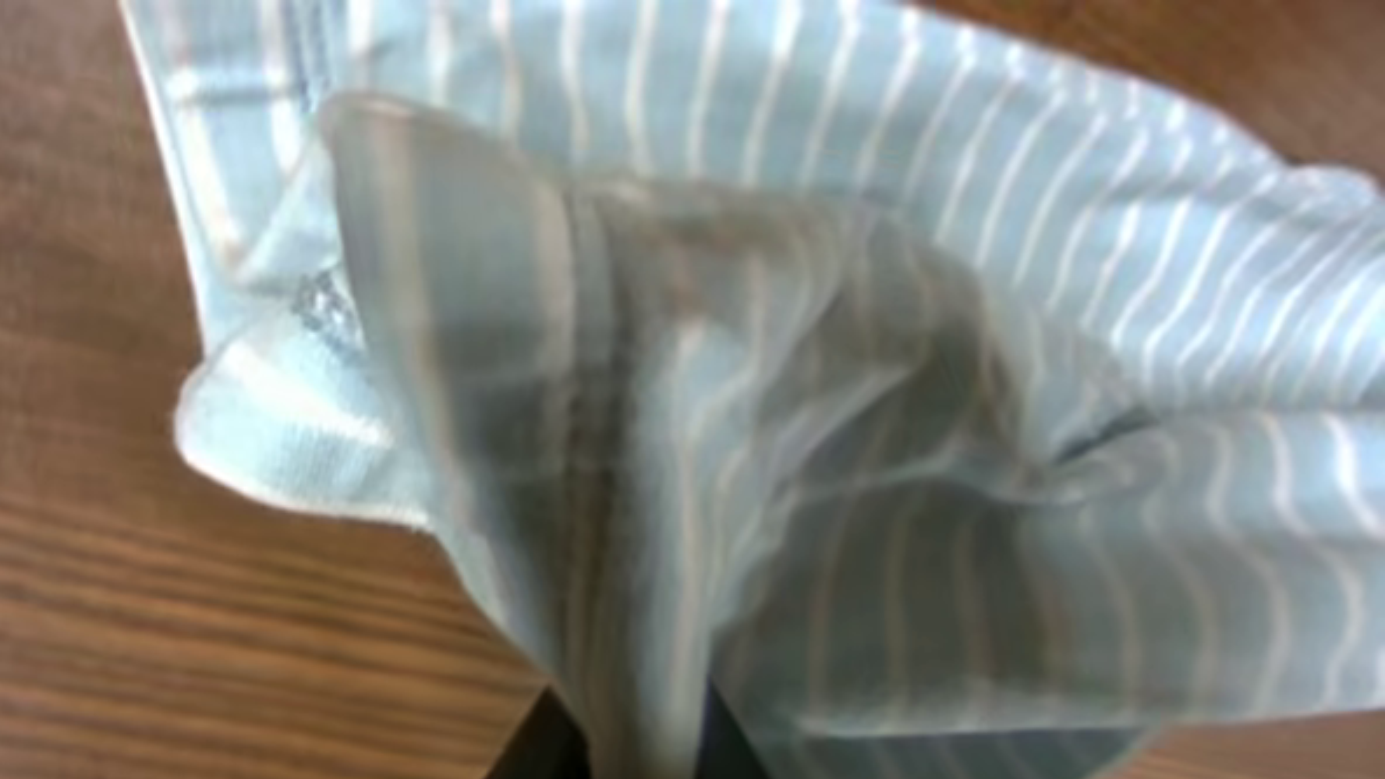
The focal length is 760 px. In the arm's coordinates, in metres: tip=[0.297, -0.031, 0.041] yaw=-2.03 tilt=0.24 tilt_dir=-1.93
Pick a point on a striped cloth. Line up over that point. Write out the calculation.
Striped cloth: pixel (831, 331)
Going straight down, the gripper lands at: (566, 482)
Error right in the image ≈ 0.049 m
Error up in the image ≈ 0.027 m
Image right, in the arm's axes = (cos(yaw), sin(yaw)) = (cos(-2.03), sin(-2.03)) = (-0.443, -0.896)
Image up, in the arm's axes = (-sin(yaw), cos(yaw)) = (0.896, -0.443)
Move = error right * image right + error up * image up = 0.049 * (-0.443, -0.896) + 0.027 * (0.896, -0.443) = (0.002, -0.056) m
Target = tip + move = (0.297, -0.031) + (0.002, -0.056) = (0.299, -0.087) m
Distance to move = sqrt(0.002^2 + (-0.056)^2) = 0.056 m
Already lined up (within 0.02 m)? 0.056 >= 0.02, so no
